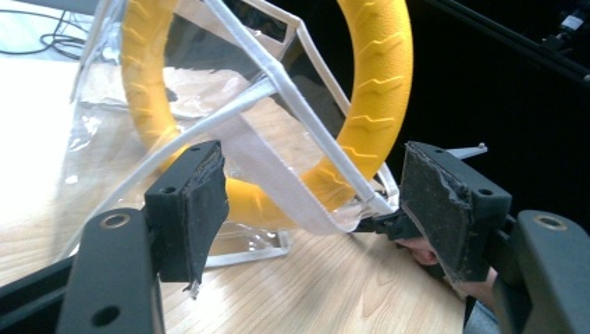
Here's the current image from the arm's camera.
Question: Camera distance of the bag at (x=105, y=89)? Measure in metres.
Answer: 0.348

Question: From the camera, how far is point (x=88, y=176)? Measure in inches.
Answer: 11.1

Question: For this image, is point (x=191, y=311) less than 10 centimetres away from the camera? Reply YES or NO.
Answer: NO

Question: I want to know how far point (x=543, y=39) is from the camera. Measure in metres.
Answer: 0.934

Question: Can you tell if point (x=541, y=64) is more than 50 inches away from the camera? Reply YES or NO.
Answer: NO

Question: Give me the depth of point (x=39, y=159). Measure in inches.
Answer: 10.8

